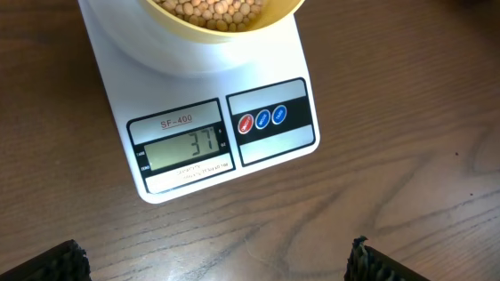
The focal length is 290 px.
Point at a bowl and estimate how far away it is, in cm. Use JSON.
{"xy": [176, 25], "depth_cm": 14.7}
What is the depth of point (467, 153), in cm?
30.3
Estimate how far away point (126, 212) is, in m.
0.21
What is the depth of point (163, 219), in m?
0.22
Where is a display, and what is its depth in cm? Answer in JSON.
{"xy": [186, 147], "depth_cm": 20.8}
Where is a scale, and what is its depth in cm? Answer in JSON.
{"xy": [212, 101], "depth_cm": 20.9}
